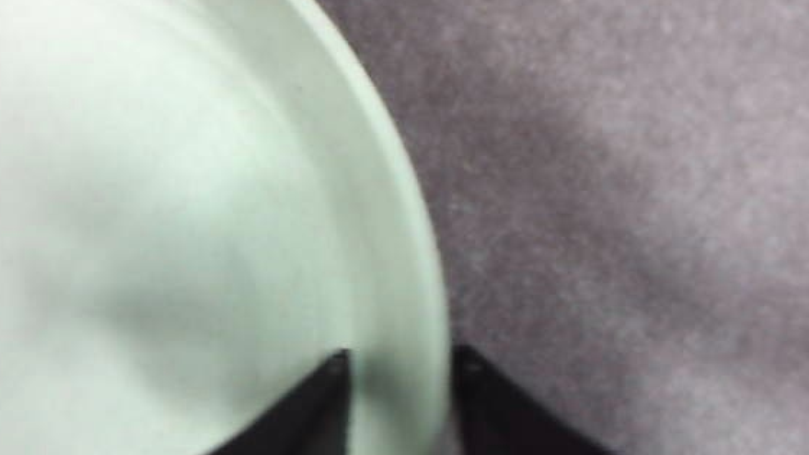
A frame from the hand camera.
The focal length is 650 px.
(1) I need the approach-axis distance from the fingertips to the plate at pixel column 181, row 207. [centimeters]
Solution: 3.2
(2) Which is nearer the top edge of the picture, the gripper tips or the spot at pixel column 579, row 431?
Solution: The gripper tips.
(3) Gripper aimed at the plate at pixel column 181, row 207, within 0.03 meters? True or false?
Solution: False.
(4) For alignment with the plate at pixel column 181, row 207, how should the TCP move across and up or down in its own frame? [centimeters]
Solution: left: 5.3 / up: 2.4
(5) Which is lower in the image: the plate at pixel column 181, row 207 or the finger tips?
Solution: The finger tips.
